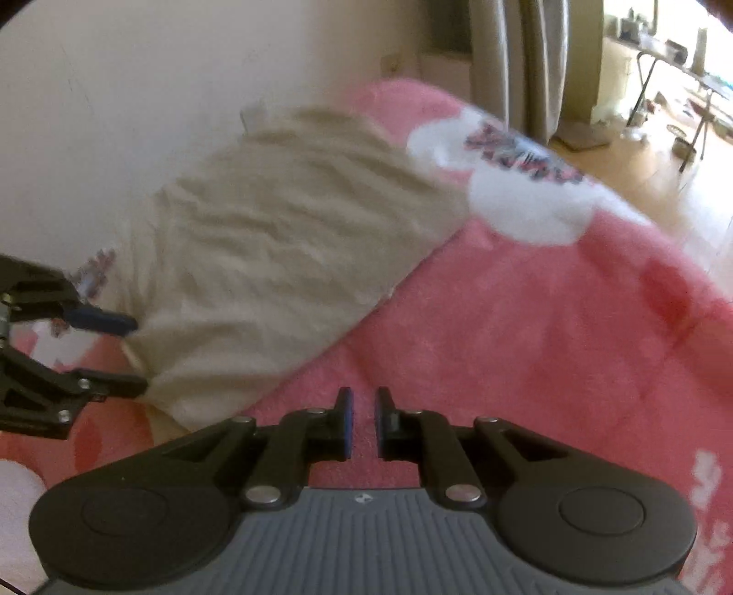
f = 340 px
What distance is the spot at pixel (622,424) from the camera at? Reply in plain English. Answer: The depth is 144 millimeters.
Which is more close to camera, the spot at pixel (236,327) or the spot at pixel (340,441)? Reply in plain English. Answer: Going with the spot at pixel (340,441).
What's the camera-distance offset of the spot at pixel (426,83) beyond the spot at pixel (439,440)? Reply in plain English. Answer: I'd say 994 millimeters.
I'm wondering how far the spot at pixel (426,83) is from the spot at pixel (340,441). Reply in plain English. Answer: Close to 1355 millimeters.
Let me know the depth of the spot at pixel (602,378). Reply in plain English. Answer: The camera is 162 millimeters from the spot at pixel (602,378).
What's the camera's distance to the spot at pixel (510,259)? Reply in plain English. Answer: Its depth is about 218 millimeters.
